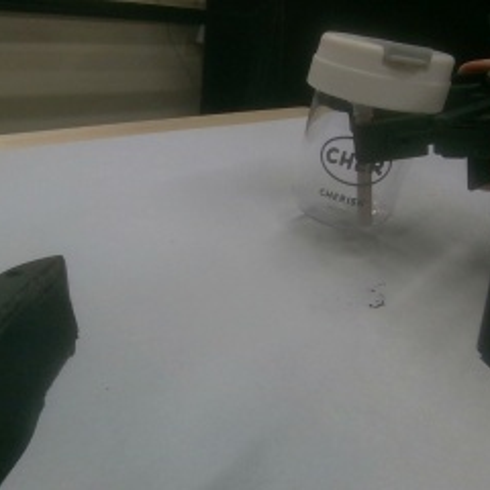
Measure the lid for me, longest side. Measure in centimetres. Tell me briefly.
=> I'd guess 7.6 centimeters.
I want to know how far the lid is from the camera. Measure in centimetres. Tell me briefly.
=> That's 23.7 centimeters.
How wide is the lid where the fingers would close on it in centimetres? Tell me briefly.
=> I'd estimate 3.5 centimeters.
